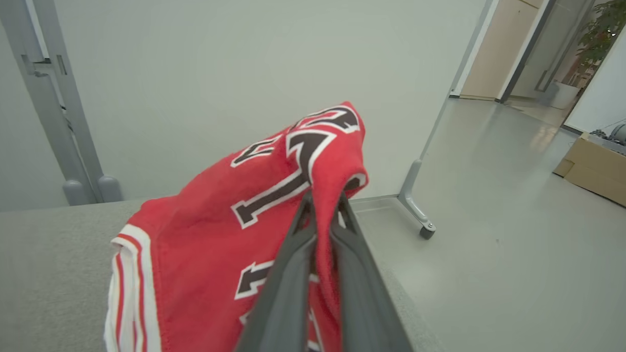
Query: Find the depth of the surface at <160, 34>.
[A] 42.3 in [B] 19.3 in
Result: B
Query: Report the depth value at the surface at <399, 156>.
[A] 58.5 in [B] 36.6 in [C] 93.7 in [D] 150.1 in
Result: B
Query: The surface at <245, 198> is it farther from camera than the surface at <93, 87>?
[A] Yes [B] No
Result: B
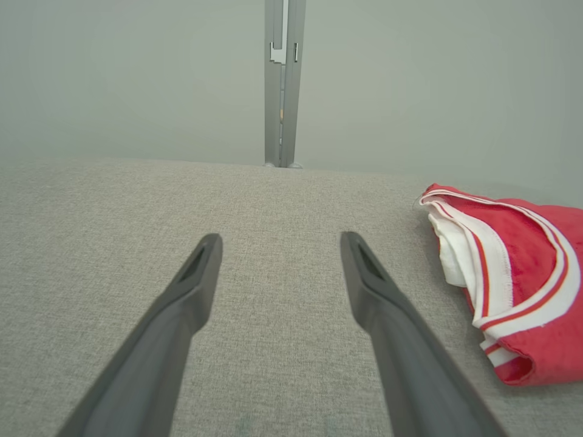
Query: Find the depth of the surface at <463, 348>.
[A] 18.1 in [B] 8.5 in [C] 38.3 in
Result: B
Query: Report the depth value at the surface at <580, 199>.
[A] 30.9 in [B] 59.8 in [C] 116.0 in
Result: A
Query: The surface at <549, 329> is it farther from camera than the surface at <54, 73>?
[A] Yes [B] No
Result: B
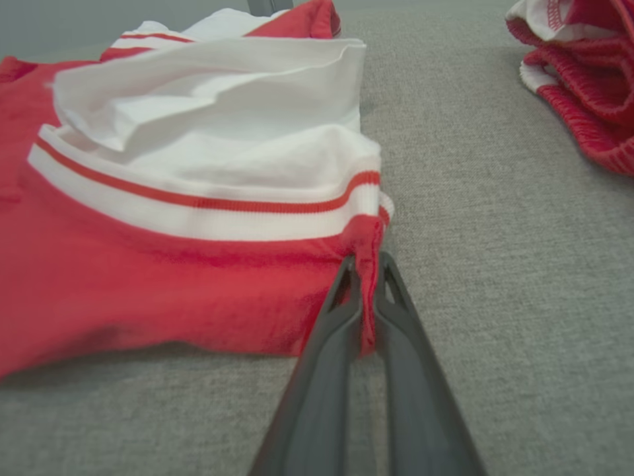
Query: Find the depth of the surface at <609, 112>.
[A] 2.6 in [B] 4.8 in [C] 1.4 in
Result: B
Query: Report the depth value at the surface at <607, 318>.
[A] 3.7 in [B] 2.3 in
Result: A
Query: The surface at <93, 354> is it farther from camera than the surface at <10, 203>?
[A] No [B] Yes
Result: A
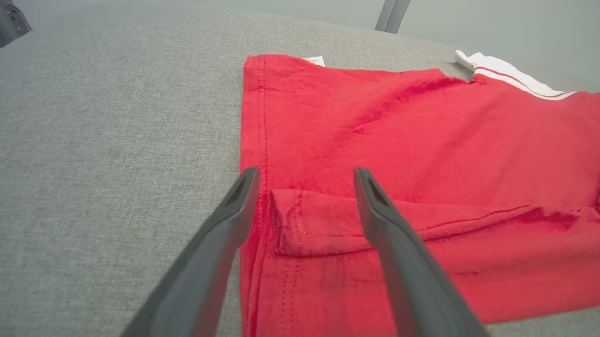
Query: Find the depth of the surface at <131, 264>.
[A] 9.0 in [B] 2.4 in [C] 4.6 in
Result: C
Query: Report the depth value at the surface at <281, 307>.
[A] 4.5 in [B] 8.9 in [C] 34.9 in [D] 17.6 in
Result: A
Query: The surface at <131, 151> is it farther from camera than the surface at <406, 16>?
[A] Yes [B] No
Result: B
